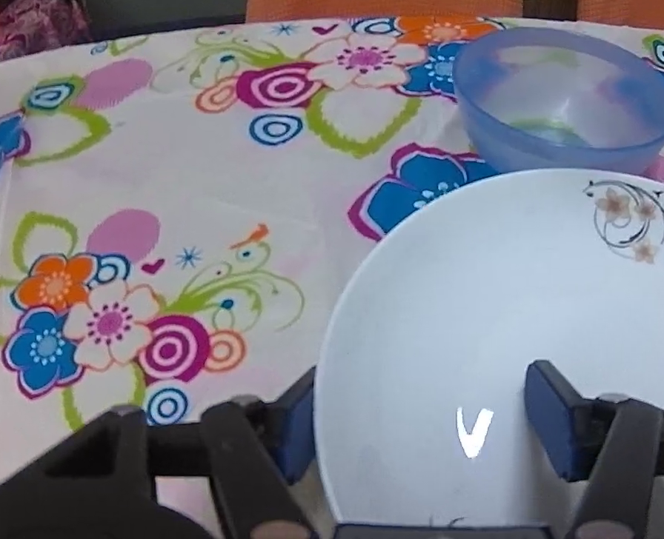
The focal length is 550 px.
<question>Quick one: depth of the spot at pixel x=556, y=25?</question>
<answer>31.4 cm</answer>
<question>How do the spot at pixel x=659, y=206 and the spot at pixel x=513, y=454 compare, which is closer to the camera?</question>
<answer>The spot at pixel x=513, y=454</answer>
<question>Range to the spot at pixel x=381, y=104?</question>
<answer>26.4 cm</answer>
<question>depth check: the spot at pixel x=522, y=485 beyond the spot at pixel x=662, y=316?</question>
<answer>Nope</answer>
